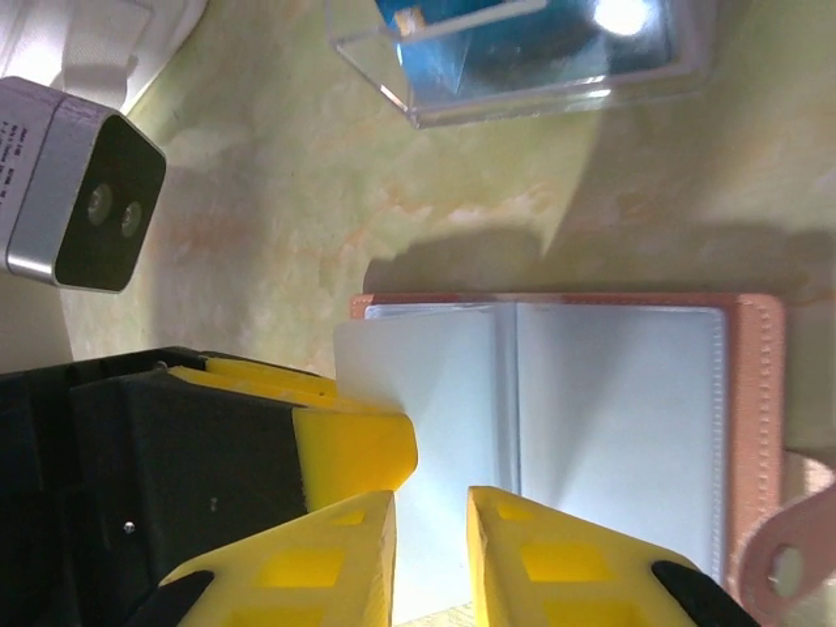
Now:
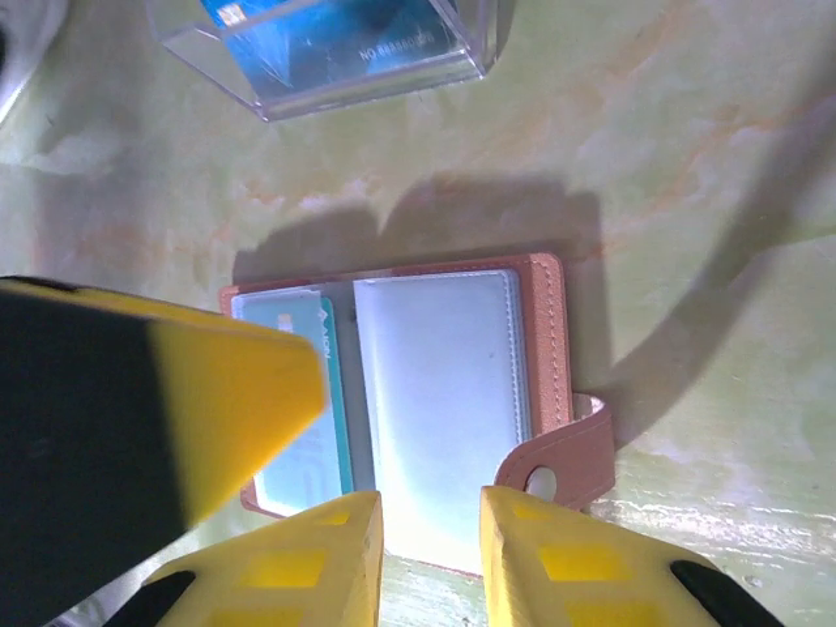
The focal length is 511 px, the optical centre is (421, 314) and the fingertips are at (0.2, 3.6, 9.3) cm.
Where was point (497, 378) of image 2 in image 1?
[691, 426]
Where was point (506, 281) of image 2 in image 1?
[717, 321]
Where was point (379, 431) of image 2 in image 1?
[533, 466]
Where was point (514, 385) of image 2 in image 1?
[716, 437]
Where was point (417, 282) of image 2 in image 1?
[597, 312]
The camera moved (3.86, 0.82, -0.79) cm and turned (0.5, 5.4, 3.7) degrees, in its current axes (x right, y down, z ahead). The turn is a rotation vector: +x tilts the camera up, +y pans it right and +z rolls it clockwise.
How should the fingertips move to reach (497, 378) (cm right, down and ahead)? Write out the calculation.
Match in image 1: (691, 426)
Lens distortion: small
Corrected for the turn = (691, 426) rotated by (-0.5, -5.4, -3.7) degrees = (639, 410)
Parallax in x = 639 - 497 = 142 px
Pixels from centre = 639 - 421 = 218 px
Depth = (focal length × move right - pixels from centre × move ahead) / parallax = (511 × 3.86 - 218 × (-0.79)) / 142 = (1972.46 - (-172.22)) / 142 = 2144.68 / 142 = 15.1 cm
Right of the camera = (x - centre x) × depth / focal length = (497 - 421) × 15.1 / 511 = 2.2 cm
Down from the camera = (y - centre y) × depth / focal length = (378 - 314) × 15.1 / 511 = 1.9 cm
Offset = (right, down, depth) - fingertips = (2.2, 1.9, 15.1) - (0.2, 3.6, 9.3) = (2.0, -1.7, 5.8) cm
Between the fingers? no
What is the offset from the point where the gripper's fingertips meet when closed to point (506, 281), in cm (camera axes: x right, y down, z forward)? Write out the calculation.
Match in image 1: (717, 321)
Lens distortion: small
Corrected for the turn = (717, 321) rotated by (-0.5, -5.4, -3.7) degrees = (656, 308)
Parallax in x = 656 - 506 = 150 px
Pixels from centre = 656 - 421 = 235 px
Depth = (focal length × move right - pixels from centre × move ahead) / parallax = (511 × 3.86 - 235 × (-0.79)) / 150 = (1972.46 - (-185.65)) / 150 = 2158.11 / 150 = 14.4 cm
Right of the camera = (x - centre x) × depth / focal length = (506 - 421) × 14.4 / 511 = 2.4 cm
Down from the camera = (y - centre y) × depth / focal length = (281 - 314) × 14.4 / 511 = -0.9 cm
Offset = (right, down, depth) - fingertips = (2.4, -0.9, 14.4) - (0.2, 3.6, 9.3) = (2.2, -4.5, 5.1) cm
Between the fingers? no
